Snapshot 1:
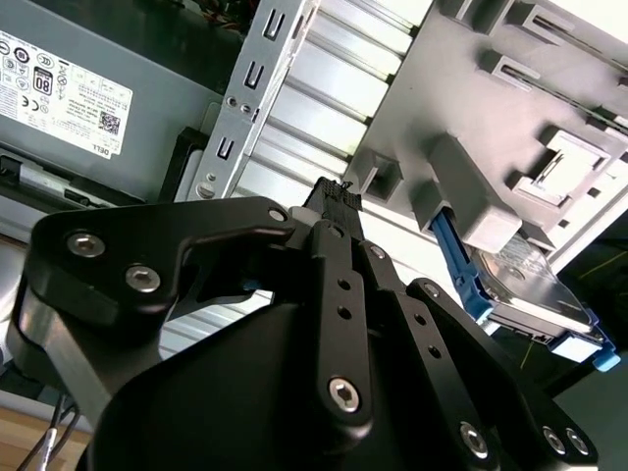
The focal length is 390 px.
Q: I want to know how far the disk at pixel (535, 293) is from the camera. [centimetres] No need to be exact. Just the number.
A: 27
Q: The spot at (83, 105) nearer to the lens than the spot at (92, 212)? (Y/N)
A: N
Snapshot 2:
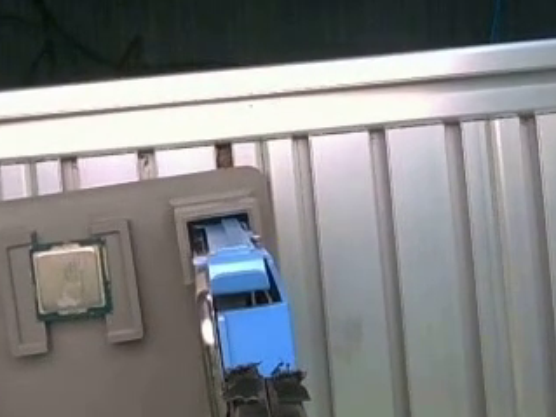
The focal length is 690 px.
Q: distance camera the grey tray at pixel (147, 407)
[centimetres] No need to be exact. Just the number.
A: 35
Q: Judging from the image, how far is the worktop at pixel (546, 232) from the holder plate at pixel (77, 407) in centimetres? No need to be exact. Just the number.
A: 26
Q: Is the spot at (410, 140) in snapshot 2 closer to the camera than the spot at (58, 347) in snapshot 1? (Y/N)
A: N
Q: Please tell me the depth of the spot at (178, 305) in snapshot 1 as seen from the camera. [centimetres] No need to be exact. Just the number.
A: 9
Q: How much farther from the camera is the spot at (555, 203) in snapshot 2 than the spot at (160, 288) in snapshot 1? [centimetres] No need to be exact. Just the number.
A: 30
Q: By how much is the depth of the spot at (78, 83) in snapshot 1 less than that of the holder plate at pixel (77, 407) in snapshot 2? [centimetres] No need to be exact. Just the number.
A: 16
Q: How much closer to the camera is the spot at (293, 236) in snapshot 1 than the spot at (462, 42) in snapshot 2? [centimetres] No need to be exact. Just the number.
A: 107
